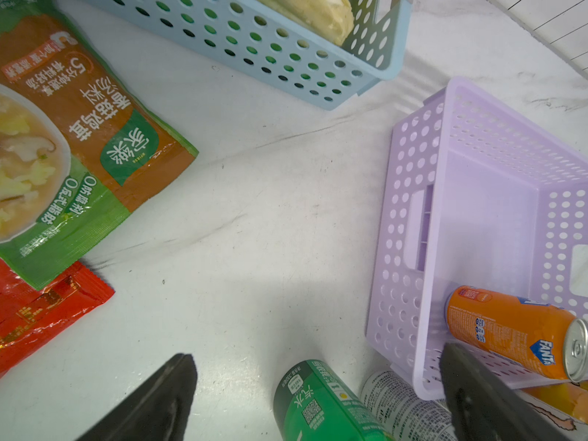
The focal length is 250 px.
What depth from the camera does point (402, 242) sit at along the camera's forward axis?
22.8cm

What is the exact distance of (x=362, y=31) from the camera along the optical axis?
224 mm

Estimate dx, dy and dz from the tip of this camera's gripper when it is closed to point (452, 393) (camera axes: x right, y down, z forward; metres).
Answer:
(0.050, 0.004, -0.013)

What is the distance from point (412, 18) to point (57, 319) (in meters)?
0.43

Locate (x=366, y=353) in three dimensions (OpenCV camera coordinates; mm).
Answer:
(80, 137, 270)

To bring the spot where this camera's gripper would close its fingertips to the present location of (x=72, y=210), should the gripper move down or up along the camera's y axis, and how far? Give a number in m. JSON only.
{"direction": "up", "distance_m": 0.057}

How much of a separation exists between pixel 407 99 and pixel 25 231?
0.35 meters

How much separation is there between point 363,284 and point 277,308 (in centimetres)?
9.8

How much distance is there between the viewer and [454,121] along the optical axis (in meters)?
0.25

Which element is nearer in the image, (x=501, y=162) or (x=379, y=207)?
(x=379, y=207)

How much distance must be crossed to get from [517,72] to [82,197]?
55.8 centimetres

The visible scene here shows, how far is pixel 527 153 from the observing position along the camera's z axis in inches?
11.27

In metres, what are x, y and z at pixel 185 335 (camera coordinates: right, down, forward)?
(-0.087, 0.087, 0.204)

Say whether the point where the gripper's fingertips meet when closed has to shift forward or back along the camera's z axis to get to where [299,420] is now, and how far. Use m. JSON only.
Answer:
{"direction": "forward", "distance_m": 0.089}

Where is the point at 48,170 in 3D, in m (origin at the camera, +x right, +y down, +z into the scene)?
(-0.151, -0.029, 0.159)

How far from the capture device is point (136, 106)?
181 millimetres

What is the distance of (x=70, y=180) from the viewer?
0.537 ft

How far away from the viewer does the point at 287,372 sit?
0.23 meters

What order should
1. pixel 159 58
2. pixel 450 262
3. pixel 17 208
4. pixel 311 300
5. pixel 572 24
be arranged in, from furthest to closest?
1. pixel 572 24
2. pixel 450 262
3. pixel 311 300
4. pixel 159 58
5. pixel 17 208

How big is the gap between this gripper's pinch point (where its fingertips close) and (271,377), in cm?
16.3

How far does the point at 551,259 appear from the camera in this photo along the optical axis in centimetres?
33.3

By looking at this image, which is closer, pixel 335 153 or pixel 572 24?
pixel 335 153

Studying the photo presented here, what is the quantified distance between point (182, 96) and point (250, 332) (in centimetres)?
19.5

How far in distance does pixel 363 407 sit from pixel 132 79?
0.29 metres

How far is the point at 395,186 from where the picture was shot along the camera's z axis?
0.839ft

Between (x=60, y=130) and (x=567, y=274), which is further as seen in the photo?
(x=567, y=274)

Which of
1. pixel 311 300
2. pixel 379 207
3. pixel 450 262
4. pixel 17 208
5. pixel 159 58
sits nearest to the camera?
pixel 17 208
